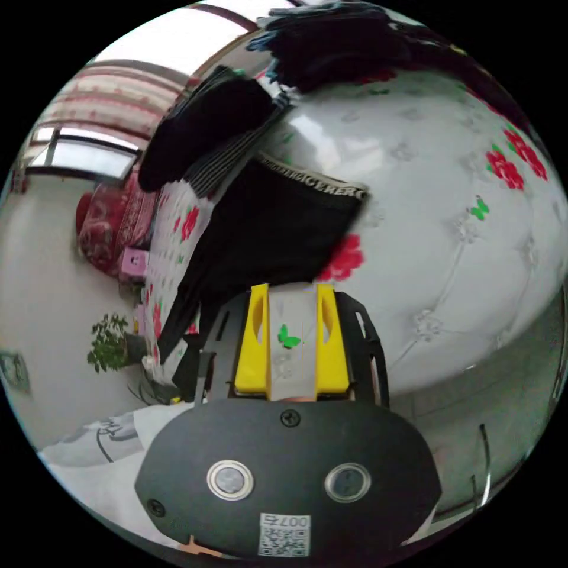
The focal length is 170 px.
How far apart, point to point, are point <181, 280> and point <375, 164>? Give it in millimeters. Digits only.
621

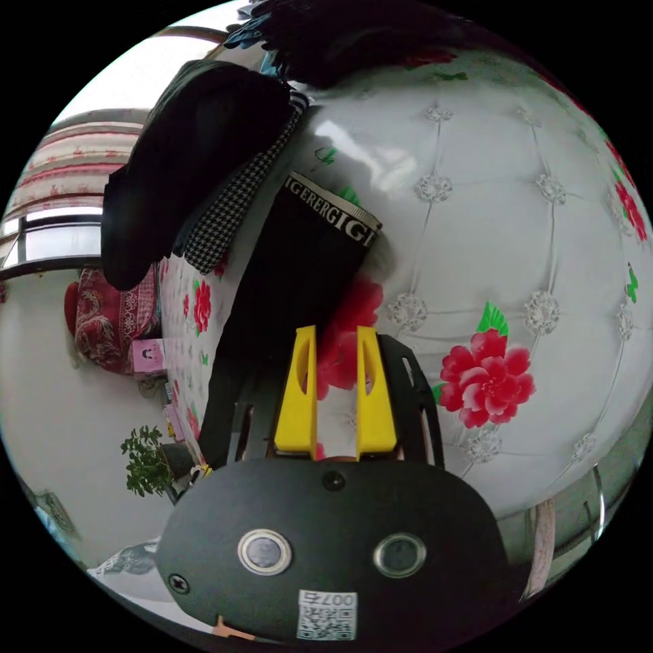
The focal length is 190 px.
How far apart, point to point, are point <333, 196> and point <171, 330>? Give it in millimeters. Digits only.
1066

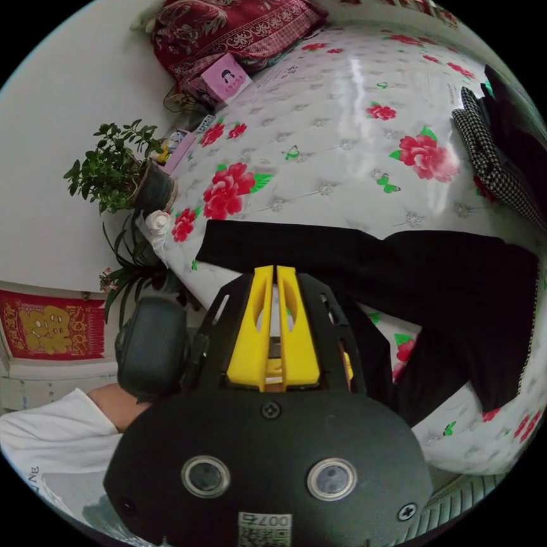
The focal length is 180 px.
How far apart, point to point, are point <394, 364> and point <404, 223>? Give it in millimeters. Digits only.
277

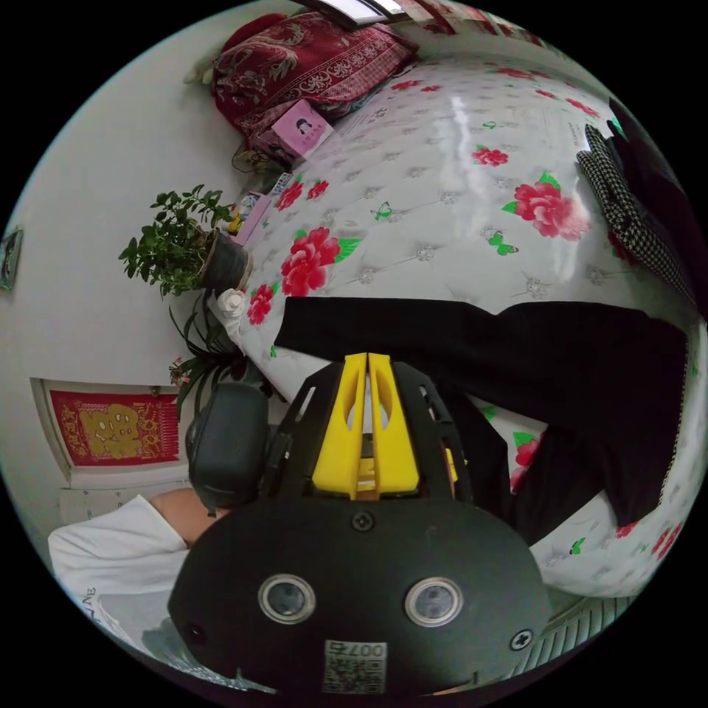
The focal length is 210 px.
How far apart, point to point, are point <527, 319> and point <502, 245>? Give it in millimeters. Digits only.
141

